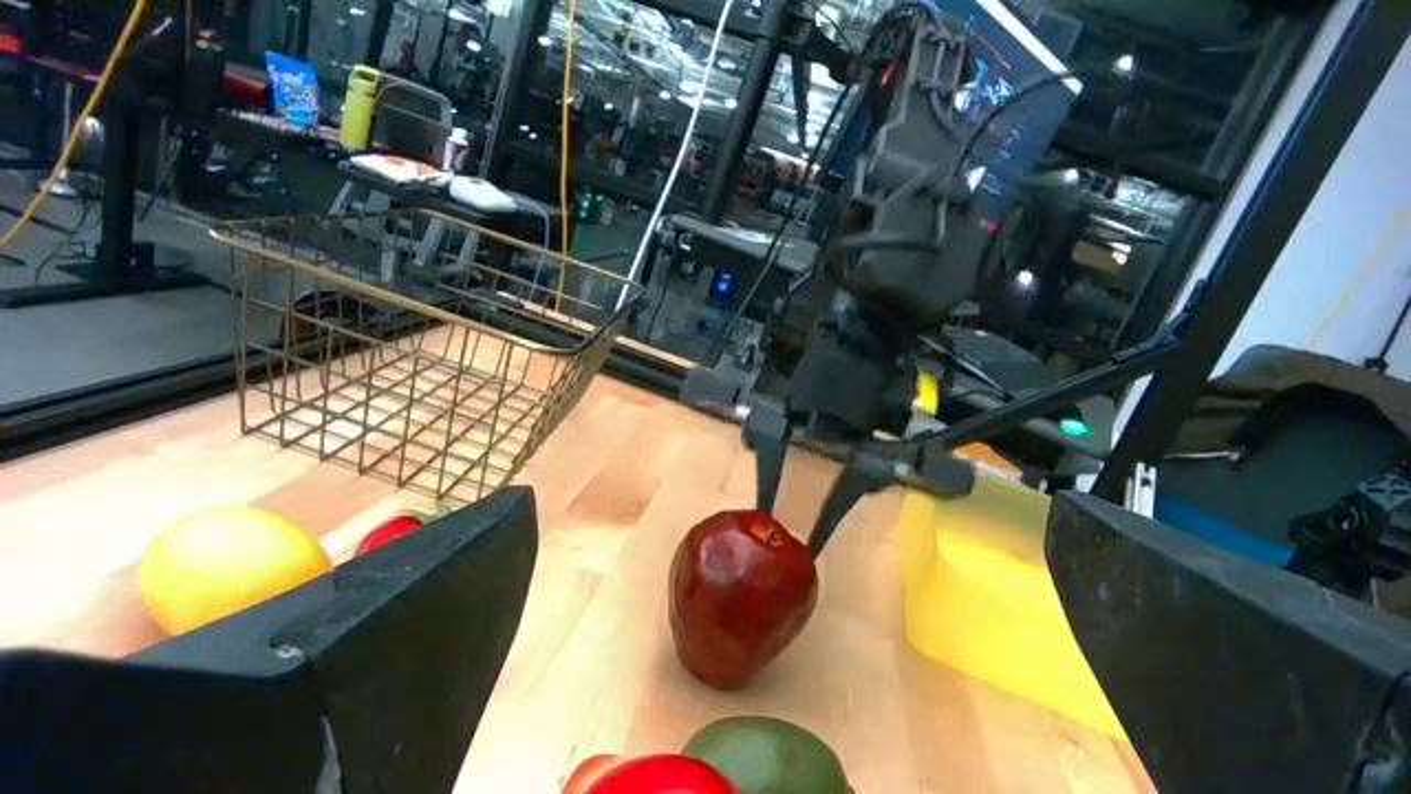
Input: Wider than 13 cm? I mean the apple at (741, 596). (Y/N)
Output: N
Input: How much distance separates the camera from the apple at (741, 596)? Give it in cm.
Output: Approx. 33.5 cm
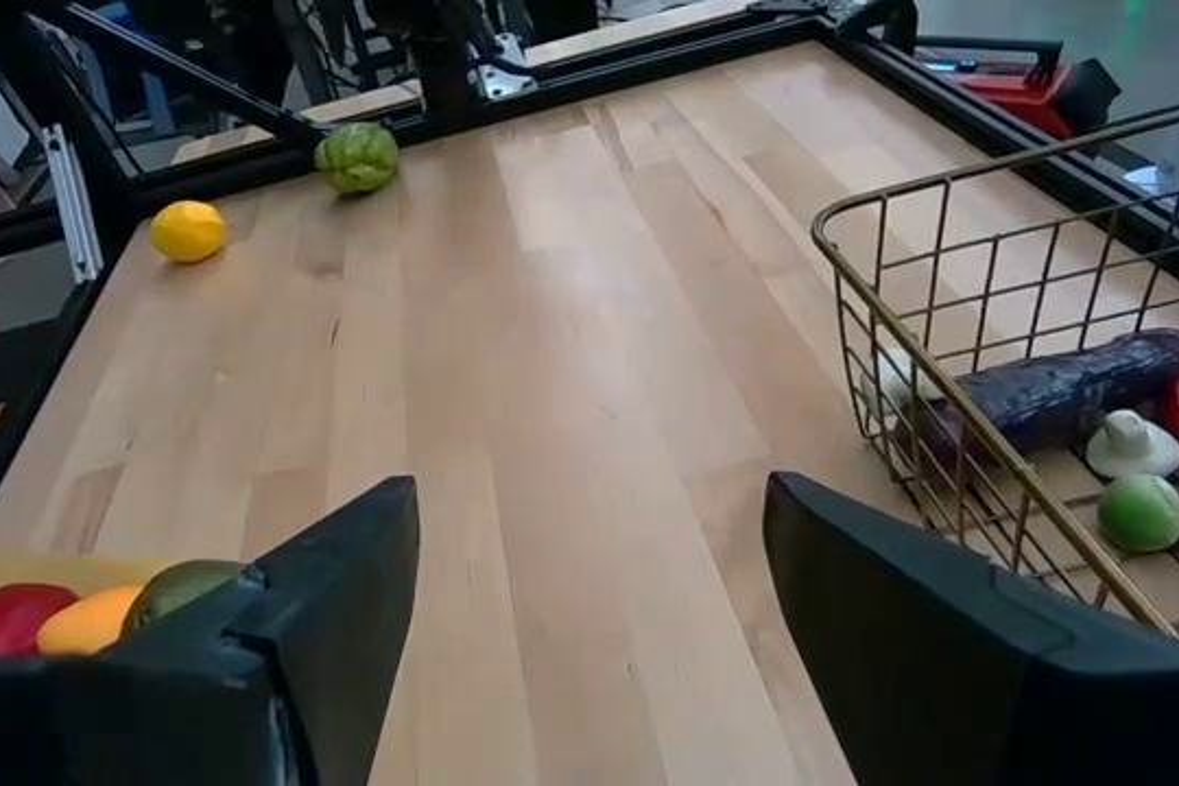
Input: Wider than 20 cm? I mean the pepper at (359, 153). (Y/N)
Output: N
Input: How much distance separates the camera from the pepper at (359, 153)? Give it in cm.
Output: Approx. 62.3 cm
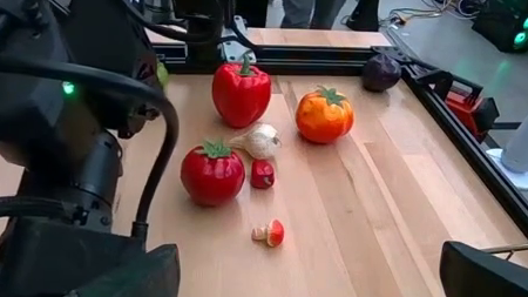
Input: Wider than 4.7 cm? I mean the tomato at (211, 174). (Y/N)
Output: Y
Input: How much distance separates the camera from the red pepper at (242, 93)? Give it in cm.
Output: Approx. 50.7 cm
